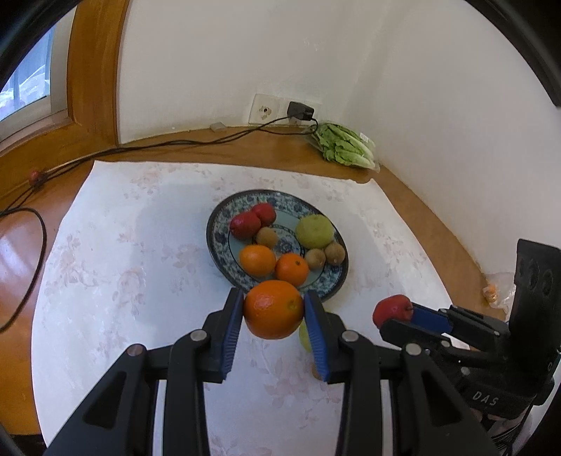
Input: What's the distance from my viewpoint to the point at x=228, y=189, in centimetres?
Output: 31.5 cm
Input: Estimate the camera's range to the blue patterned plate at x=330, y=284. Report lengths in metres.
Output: 0.238 m
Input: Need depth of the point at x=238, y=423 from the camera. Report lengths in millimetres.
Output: 130 mm
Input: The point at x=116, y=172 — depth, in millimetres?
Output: 270 mm
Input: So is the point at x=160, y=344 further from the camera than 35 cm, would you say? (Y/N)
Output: N
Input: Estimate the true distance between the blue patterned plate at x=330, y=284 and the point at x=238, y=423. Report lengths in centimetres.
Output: 17.6 cm
